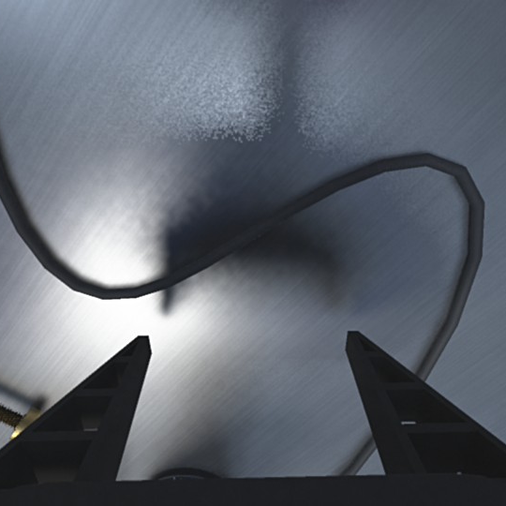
Relative to where the gripper currently aims, pixel 65,187 lies 6.6 cm to the left and 5.7 cm up.
Relative to where the gripper currently aims, pixel 358,257 lies 4.3 cm to the right and 3.0 cm up.
The fingertips would draw level with pixel 65,187 after a forward move of 1.7 cm.
